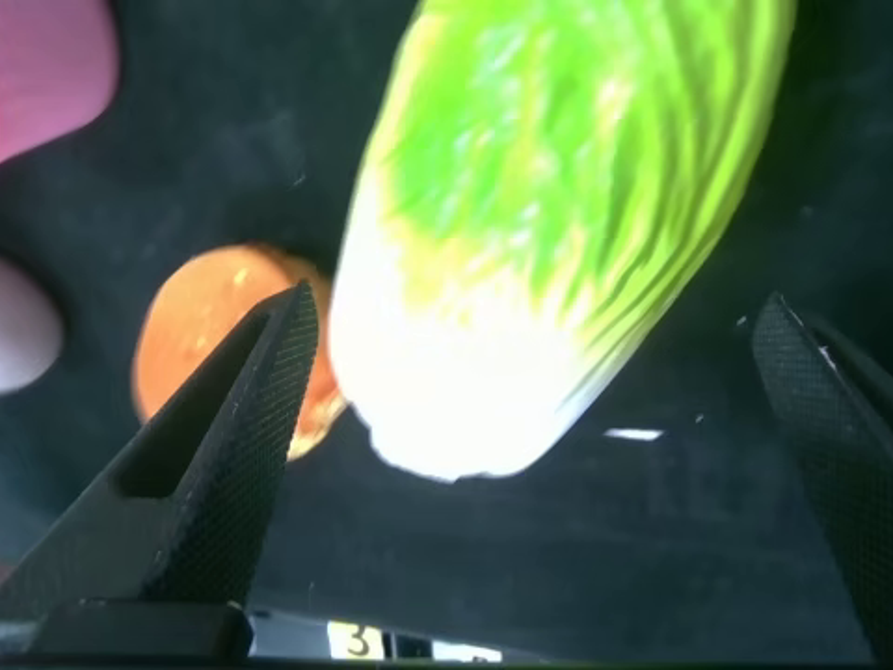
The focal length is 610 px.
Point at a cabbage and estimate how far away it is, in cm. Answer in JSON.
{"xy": [566, 138], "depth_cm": 11.6}
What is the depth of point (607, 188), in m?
0.12
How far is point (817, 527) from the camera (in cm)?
23.7
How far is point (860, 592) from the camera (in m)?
0.09
